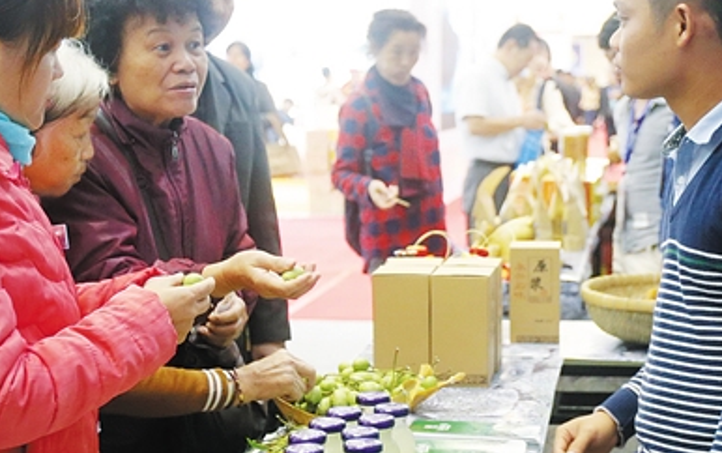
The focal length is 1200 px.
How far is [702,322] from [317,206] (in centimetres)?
925

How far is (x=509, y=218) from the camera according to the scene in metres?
4.84

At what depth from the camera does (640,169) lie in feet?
14.0

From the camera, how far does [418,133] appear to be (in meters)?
4.84

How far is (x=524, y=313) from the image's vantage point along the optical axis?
10.7ft

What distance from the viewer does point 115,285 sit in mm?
1791

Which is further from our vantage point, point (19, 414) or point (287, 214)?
point (287, 214)

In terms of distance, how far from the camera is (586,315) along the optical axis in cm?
406

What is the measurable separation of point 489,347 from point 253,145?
2.88 ft

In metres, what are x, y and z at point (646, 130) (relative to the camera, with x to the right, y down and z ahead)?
(1.01, -0.34, 4.23)

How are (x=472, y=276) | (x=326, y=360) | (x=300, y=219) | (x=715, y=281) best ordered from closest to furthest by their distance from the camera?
(x=715, y=281) → (x=472, y=276) → (x=326, y=360) → (x=300, y=219)

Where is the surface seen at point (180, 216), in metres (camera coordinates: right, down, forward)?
(-0.35, -0.02, 2.34)

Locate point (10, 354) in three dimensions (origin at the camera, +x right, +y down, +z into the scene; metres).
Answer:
(-0.38, 0.14, 1.31)

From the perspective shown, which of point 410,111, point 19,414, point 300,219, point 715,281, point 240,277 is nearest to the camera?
point 19,414

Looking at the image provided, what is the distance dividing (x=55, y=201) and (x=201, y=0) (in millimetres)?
692

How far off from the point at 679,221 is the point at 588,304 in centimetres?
157

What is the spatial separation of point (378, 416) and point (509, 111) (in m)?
5.12

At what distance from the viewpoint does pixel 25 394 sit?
132 centimetres

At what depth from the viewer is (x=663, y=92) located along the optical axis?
5.92 ft

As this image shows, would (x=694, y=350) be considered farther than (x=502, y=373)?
No

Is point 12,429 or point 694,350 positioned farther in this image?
point 694,350

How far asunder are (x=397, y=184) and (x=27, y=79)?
3.38 meters

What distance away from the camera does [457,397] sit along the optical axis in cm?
264
